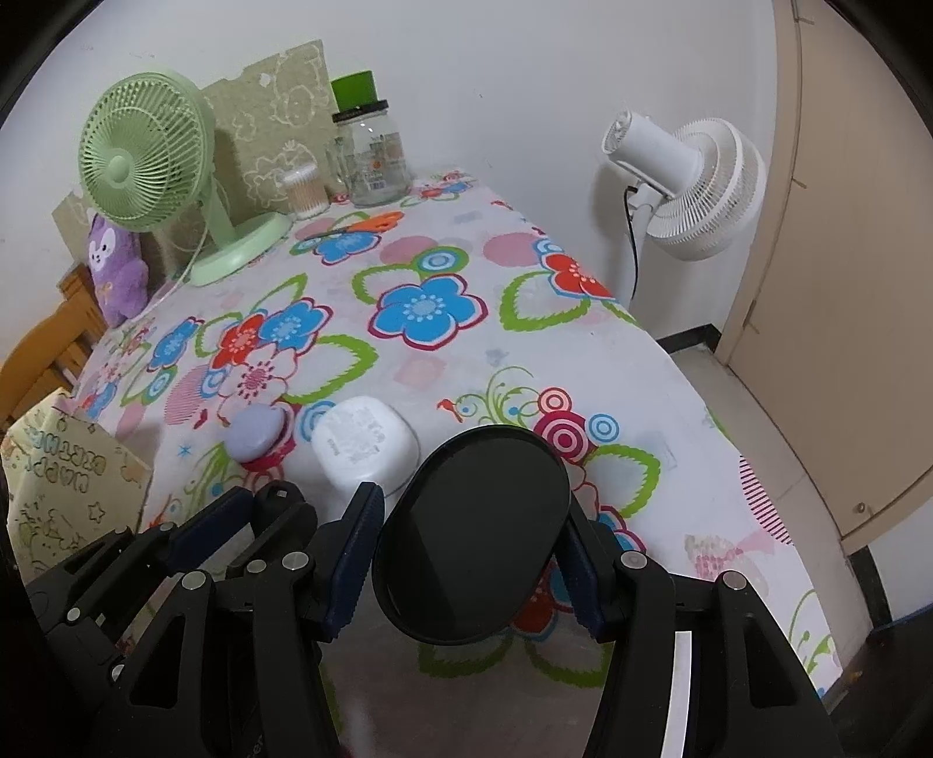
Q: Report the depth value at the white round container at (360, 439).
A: 15.5 cm.
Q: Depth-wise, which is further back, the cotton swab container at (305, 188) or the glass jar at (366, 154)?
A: Farther: the cotton swab container
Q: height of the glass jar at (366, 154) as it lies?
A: I'd say 12.7 cm.
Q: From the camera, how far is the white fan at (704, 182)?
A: Estimated at 38.6 cm.
